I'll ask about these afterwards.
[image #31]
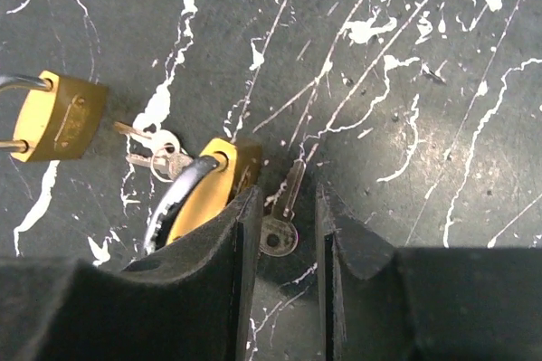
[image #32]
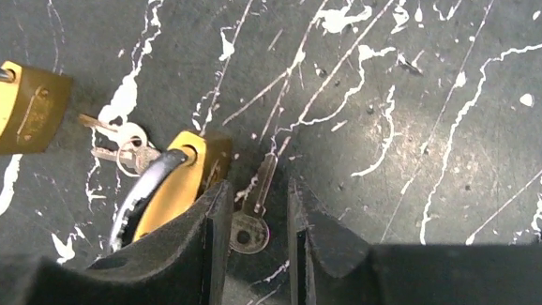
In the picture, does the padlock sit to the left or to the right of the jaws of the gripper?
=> Left
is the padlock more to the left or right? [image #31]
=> Left
